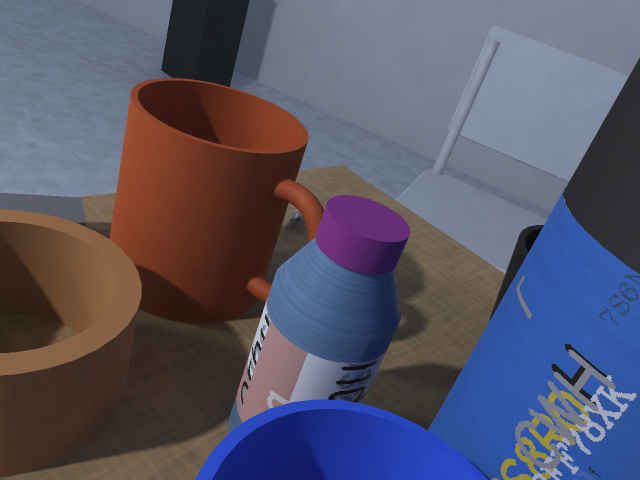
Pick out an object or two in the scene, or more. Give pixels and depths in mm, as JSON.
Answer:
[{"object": "mug", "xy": [206, 196], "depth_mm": 252}]

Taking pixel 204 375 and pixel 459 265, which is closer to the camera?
pixel 204 375

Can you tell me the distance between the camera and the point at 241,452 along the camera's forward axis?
128mm

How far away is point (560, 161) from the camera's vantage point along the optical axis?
1434 mm

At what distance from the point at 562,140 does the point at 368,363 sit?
1.373 m

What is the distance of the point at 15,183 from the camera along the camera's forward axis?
1.750 metres

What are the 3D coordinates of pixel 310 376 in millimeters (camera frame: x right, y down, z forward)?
(-3, 47, 200)

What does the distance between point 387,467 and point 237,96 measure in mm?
222

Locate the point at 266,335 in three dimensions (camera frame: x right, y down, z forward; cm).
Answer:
(-1.9, 3.4, 20.7)

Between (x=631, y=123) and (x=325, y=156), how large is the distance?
263.0cm

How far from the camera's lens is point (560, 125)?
140.5 centimetres

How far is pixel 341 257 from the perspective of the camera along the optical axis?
188 mm

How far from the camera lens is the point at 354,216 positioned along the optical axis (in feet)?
0.634

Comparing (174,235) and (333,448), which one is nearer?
(333,448)

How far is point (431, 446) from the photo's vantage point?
142 millimetres

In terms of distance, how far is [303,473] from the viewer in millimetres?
148

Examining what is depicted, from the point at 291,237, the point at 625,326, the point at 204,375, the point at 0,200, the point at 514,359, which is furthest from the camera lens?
the point at 291,237

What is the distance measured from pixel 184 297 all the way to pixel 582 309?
0.653 ft
